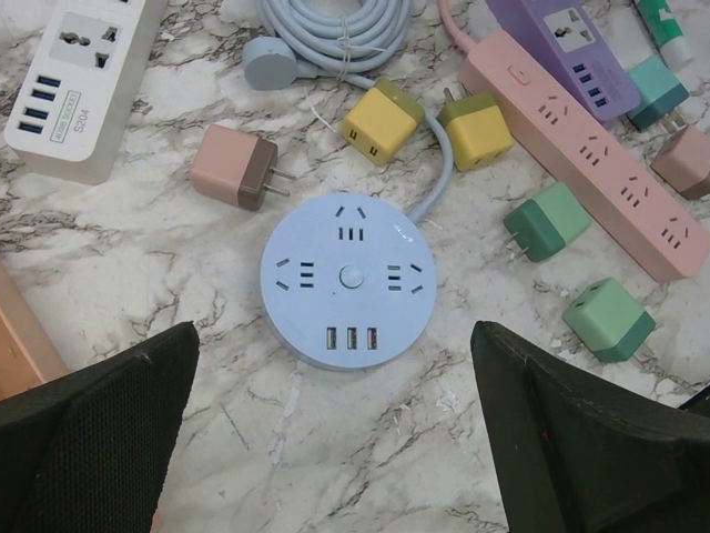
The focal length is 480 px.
Which side should I shove the teal plug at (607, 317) from, left or right, so it slides out of the frame across the closer side edge? Left
After a horizontal mirror of the image, is the teal plug found to the left or right of the round blue power strip? Left
If someone assumed the teal plug was exactly as large as the round blue power strip, would they overestimate or underestimate the size of the teal plug? Overestimate
